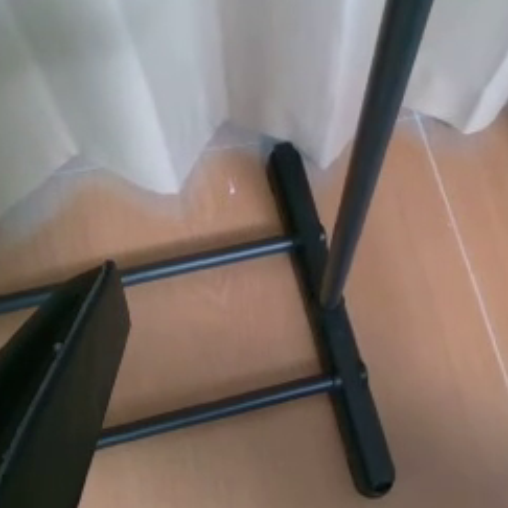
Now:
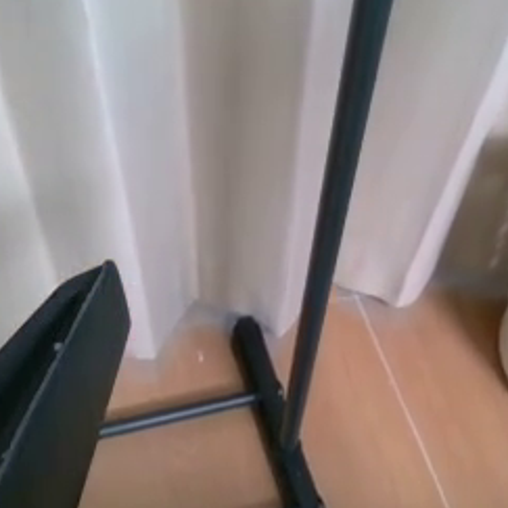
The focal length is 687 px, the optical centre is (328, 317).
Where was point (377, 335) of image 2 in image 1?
[438, 165]
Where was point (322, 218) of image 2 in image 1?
[381, 56]
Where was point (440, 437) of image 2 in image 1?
[504, 295]
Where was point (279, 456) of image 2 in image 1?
[318, 315]
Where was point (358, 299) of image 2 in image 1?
[419, 121]
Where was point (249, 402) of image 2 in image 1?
[287, 248]
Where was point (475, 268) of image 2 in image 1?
out of view
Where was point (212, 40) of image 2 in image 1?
out of view
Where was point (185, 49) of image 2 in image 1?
out of view
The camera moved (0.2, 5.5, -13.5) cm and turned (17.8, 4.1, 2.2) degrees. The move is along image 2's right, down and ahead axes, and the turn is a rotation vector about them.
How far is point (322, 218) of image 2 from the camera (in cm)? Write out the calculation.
Same point in image 1: (381, 56)
Lens distortion: small
Corrected for the turn = (381, 56) rotated by (-17.8, -4.1, -2.2) degrees = (324, 281)
Parallax in y = 281 - 218 = 63 px
Pixels from centre = 281 - 317 = -36 px
Depth = (focal length * move down - pixels from centre * move ahead) / parallax = (687 * 5.5 - (-36) * (-13.5)) / 63 = (3778.5 - 486) / 63 = 3292.5 / 63 = 52.3 cm
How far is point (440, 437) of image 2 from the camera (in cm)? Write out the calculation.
Same point in image 1: (504, 295)
Lens distortion: small
Corrected for the turn = (504, 295) rotated by (-17.8, -4.1, -2.2) degrees = (461, 506)
Parallax in y = 506 - 437 = 69 px
Pixels from centre = 506 - 317 = 189 px
Depth = (focal length * move down - pixels from centre * move ahead) / parallax = (687 * 5.5 - 189 * (-13.5)) / 69 = (3778.5 - (-2551.5)) / 69 = 6330 / 69 = 91.7 cm
